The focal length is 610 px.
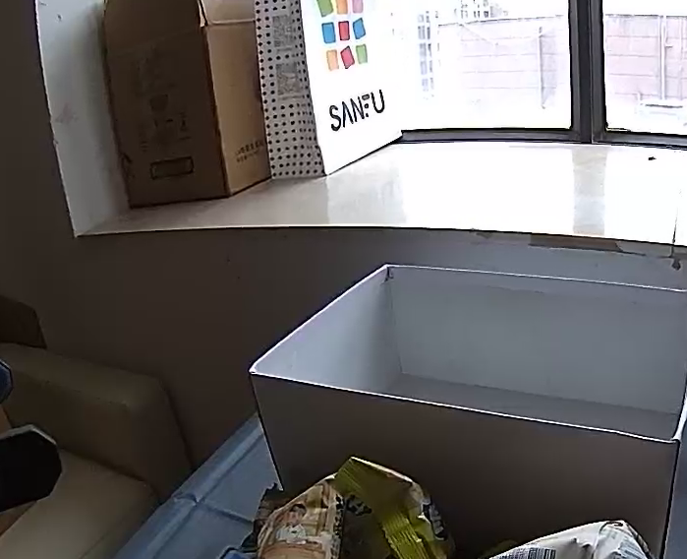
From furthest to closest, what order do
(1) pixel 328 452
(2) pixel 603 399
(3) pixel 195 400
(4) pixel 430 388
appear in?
1. (3) pixel 195 400
2. (4) pixel 430 388
3. (2) pixel 603 399
4. (1) pixel 328 452

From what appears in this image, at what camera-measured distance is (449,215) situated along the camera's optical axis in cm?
67.4

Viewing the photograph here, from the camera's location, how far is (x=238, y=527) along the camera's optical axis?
44.6 cm

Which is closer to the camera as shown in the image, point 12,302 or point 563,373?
point 563,373

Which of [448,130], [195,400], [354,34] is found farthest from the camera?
[448,130]

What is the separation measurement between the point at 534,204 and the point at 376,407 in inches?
15.71

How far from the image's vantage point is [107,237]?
0.936 metres

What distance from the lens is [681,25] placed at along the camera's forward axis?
89.0cm

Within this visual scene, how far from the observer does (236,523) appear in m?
0.451

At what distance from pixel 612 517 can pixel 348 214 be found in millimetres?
513

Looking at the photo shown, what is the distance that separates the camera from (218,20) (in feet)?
2.932

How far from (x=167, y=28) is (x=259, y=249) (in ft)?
1.424

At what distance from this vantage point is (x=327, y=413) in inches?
15.49

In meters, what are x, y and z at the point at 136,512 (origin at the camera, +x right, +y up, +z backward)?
(-0.368, -0.367, -0.930)

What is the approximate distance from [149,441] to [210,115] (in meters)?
0.529

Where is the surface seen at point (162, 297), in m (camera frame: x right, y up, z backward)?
(-0.282, -0.020, -0.911)

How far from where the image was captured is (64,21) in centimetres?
89.7

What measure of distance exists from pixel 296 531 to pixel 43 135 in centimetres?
88.8

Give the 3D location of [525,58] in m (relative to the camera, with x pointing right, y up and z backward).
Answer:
(0.323, 0.434, -1.075)

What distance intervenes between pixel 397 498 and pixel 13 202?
3.459 feet

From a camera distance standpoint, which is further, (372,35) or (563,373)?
(372,35)

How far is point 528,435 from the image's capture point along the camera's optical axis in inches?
12.38

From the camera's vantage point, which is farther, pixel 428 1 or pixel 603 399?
pixel 428 1
